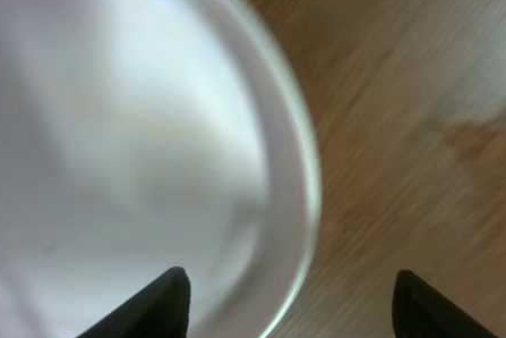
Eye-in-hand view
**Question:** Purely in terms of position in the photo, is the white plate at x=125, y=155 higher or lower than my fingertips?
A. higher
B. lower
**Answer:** A.

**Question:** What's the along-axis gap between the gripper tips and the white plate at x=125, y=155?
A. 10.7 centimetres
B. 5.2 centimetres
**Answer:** B.

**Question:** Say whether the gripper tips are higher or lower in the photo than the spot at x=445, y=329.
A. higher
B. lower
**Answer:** A.

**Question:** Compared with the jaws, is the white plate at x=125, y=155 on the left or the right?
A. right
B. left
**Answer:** B.

